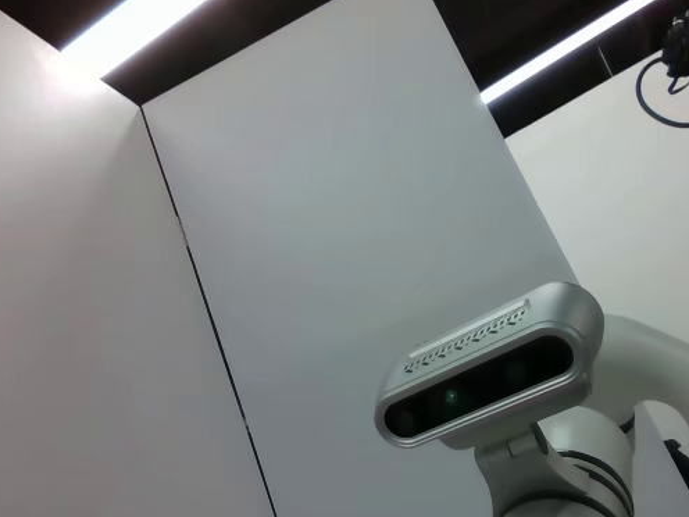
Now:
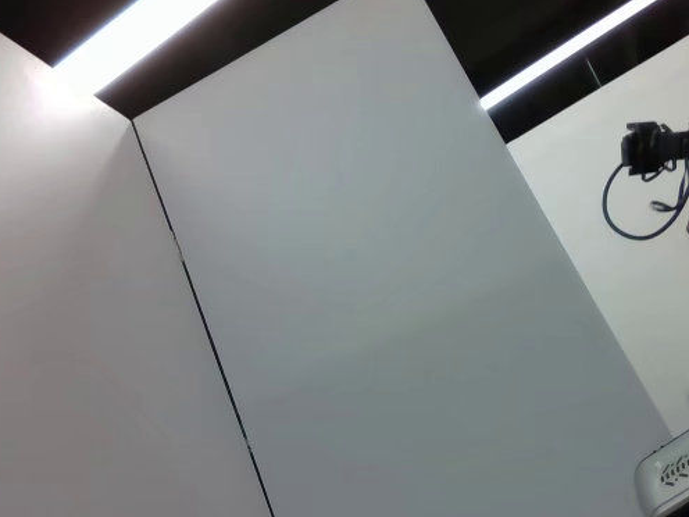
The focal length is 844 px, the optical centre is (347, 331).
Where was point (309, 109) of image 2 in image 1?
[314, 99]
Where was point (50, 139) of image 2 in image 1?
[60, 124]
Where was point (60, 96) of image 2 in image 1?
[70, 81]
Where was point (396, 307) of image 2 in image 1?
[394, 296]
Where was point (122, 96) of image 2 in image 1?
[130, 80]
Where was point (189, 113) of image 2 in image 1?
[196, 100]
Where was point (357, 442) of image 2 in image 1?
[353, 427]
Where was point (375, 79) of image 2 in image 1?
[380, 71]
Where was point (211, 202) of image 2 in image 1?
[216, 188]
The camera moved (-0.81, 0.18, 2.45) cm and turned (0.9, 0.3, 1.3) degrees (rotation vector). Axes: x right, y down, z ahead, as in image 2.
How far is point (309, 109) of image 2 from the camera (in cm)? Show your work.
Match in image 1: (314, 99)
Lens distortion: small
With the camera's turn undone = (314, 99) rotated by (-0.9, -0.3, -1.3) degrees = (305, 114)
Parallax in y = 114 − 109 = 5 px, too small to triangulate
Estimated depth ≈ 118.3 cm
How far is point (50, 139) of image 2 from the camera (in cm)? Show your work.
Match in image 1: (60, 124)
Lens distortion: small
With the camera's turn undone = (60, 124) rotated by (-0.9, -0.3, -1.3) degrees = (52, 144)
Parallax in y = 144 − 139 = 5 px, too small to triangulate
Estimated depth ≈ 104.9 cm
